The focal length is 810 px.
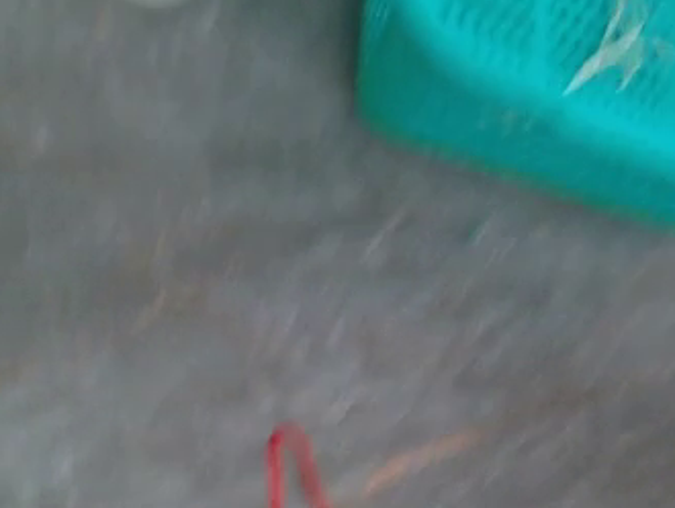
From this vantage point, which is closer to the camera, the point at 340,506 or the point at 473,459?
the point at 340,506

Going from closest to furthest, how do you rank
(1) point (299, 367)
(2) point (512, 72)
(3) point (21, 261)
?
1. (2) point (512, 72)
2. (3) point (21, 261)
3. (1) point (299, 367)

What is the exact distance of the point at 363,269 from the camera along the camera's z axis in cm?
32.8

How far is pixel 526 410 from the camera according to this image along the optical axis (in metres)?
0.340

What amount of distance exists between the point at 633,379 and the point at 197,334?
0.686 feet

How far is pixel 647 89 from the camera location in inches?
16.90

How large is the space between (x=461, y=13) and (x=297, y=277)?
16.1 centimetres

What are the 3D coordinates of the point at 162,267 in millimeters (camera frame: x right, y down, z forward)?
(-62, 5, 293)

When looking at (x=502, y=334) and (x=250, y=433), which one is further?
(x=502, y=334)

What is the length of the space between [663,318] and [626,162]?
11.6 cm

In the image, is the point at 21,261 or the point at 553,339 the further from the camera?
the point at 553,339

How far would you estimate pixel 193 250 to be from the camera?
0.985ft

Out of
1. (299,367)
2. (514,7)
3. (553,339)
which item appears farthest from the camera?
(514,7)

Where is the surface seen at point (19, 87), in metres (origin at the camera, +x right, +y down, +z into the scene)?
(-0.111, -0.057, 0.293)

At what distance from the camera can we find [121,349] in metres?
0.278

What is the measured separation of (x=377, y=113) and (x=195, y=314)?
0.111 meters

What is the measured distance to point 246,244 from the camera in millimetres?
310

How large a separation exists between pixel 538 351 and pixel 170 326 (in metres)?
0.163

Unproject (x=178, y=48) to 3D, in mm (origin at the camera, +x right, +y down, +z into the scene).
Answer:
(-61, -79, 324)

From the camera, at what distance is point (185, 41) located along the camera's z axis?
32.6 cm

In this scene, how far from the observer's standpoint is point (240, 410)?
0.946ft

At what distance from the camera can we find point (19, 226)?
277 mm

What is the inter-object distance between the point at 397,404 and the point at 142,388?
0.327 feet
